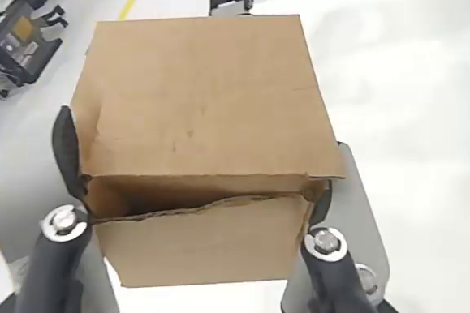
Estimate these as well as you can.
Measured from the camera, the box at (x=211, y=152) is 11.0 centimeters away.
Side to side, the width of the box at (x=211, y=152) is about 7.3 centimeters.
